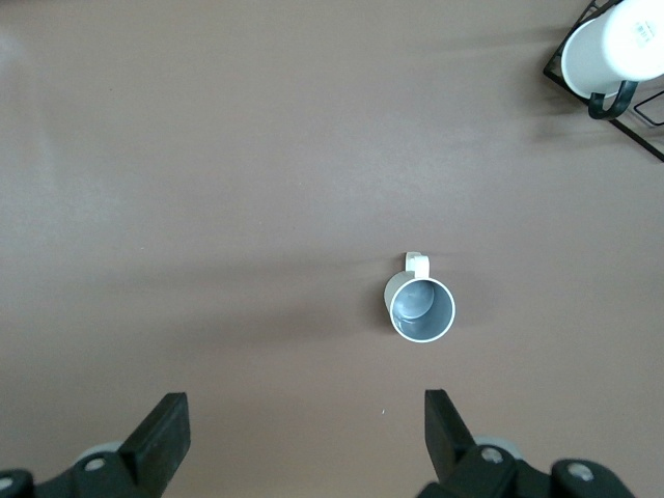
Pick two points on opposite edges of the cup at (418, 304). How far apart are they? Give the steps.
True size ≈ 10.3 cm
Endpoints: (398, 273), (439, 336)
Apparent size = √((439 − 398)² + (336 − 273)²) = 75 px
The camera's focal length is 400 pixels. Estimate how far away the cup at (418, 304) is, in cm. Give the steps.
Distance from the camera = focal length × true size ÷ apparent size = 400 × 10.3 ÷ 75 = 54.9 cm
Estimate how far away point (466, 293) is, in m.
0.595
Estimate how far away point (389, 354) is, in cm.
60.6
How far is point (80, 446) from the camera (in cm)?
62.9
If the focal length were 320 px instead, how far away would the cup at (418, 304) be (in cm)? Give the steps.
Distance from the camera = focal length × true size ÷ apparent size = 320 × 10.3 ÷ 75 = 43.9 cm
